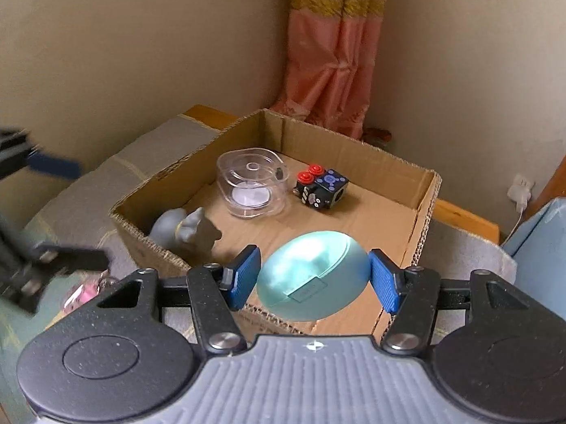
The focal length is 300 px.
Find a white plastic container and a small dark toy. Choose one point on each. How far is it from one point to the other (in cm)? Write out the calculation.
White plastic container: at (251, 176), depth ≈ 31.8 cm
Small dark toy: at (319, 187), depth ≈ 35.1 cm
Offset in the image plane ≈ 7.3 cm
Depth offset = 35.1 - 31.8 = 3.3 cm
Total distance = sqrt(offset in the image plane^2 + depth offset^2) = sqrt(7.3^2 + 3.3^2) = 8.0 cm
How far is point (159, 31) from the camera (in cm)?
43.8
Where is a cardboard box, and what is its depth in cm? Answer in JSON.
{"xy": [384, 209], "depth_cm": 37.4}
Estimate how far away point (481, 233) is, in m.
0.381
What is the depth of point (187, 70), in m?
0.547
